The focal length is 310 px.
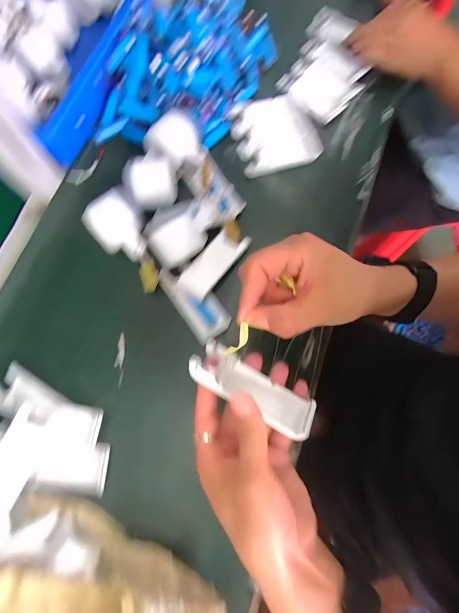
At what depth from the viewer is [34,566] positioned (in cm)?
28.9

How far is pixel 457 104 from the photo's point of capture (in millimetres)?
439

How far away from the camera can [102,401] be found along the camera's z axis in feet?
1.210

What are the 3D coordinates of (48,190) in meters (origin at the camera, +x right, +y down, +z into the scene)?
(-0.237, -0.152, 0.408)

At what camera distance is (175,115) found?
15.87 inches

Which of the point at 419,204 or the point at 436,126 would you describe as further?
the point at 419,204

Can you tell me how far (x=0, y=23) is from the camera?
433 millimetres

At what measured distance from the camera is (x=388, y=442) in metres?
0.369

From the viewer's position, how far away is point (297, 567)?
0.211 metres

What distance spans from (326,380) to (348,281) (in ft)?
0.695

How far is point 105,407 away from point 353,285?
0.305 m

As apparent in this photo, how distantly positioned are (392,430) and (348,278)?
24.2 centimetres

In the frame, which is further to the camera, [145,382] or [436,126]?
[436,126]

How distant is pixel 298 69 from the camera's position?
482 millimetres

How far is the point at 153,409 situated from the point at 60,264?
0.726ft

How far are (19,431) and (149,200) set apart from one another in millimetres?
298

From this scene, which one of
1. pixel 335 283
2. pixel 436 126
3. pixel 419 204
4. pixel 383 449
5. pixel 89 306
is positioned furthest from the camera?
pixel 419 204

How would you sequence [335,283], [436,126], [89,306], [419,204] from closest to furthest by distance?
[335,283]
[89,306]
[436,126]
[419,204]

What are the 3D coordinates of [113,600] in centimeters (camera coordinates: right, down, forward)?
(-10.8, 27.3, 28.9)

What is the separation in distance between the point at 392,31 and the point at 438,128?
8.62 inches

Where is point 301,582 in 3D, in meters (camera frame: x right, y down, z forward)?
(0.048, 0.184, 0.208)

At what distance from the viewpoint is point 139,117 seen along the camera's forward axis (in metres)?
0.446

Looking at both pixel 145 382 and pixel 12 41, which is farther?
pixel 12 41
